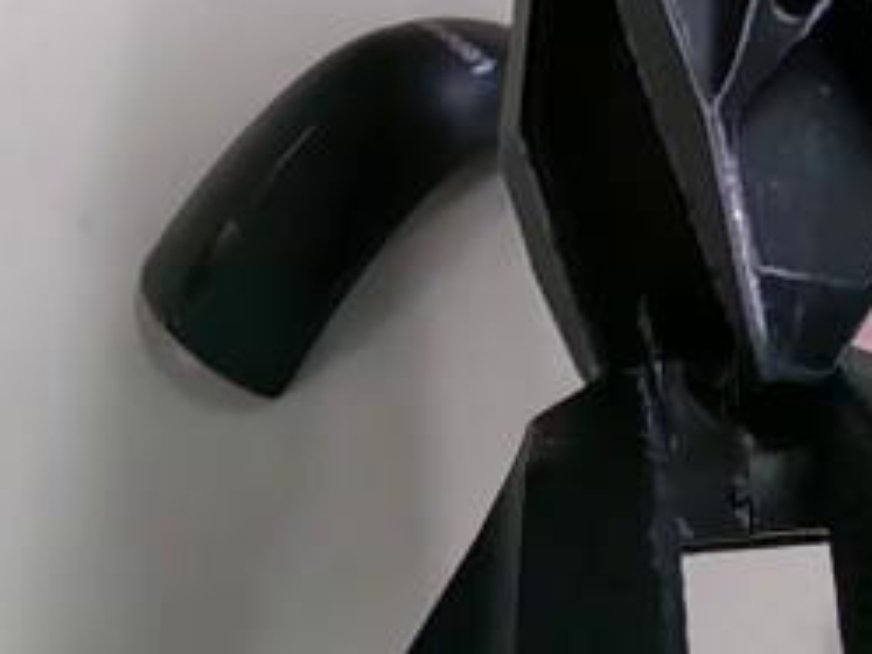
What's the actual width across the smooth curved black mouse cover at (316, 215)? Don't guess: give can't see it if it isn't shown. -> 4.1 centimetres
